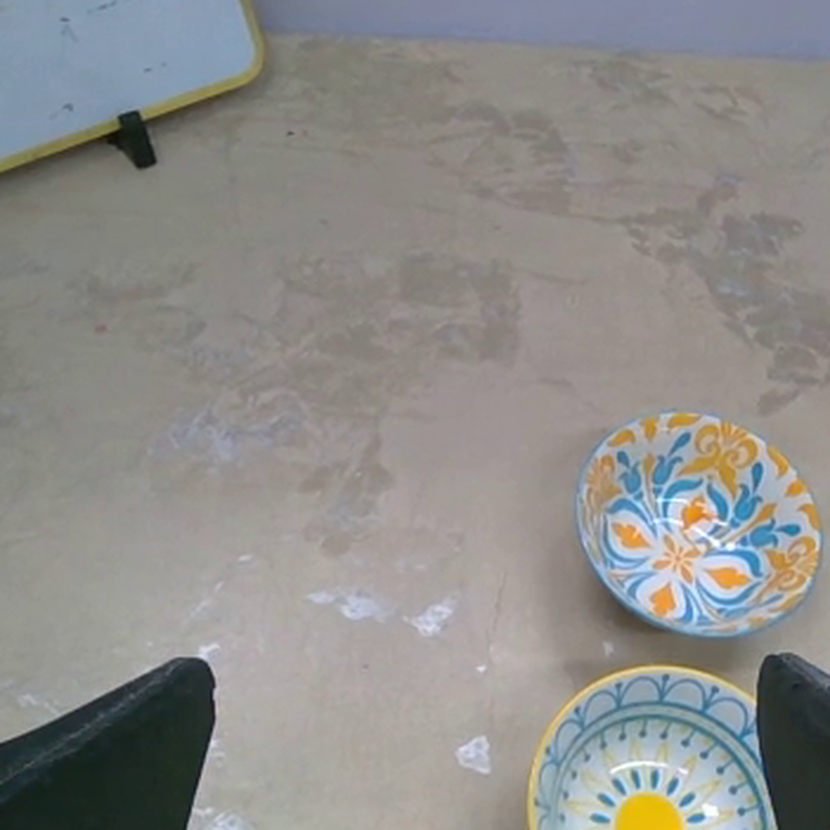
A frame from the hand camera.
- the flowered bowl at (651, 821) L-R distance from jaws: Right 6.1 centimeters.
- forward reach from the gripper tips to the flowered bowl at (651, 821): 9.4 centimeters.
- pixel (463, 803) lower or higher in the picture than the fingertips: Lower.
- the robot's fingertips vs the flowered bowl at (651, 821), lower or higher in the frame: Higher.
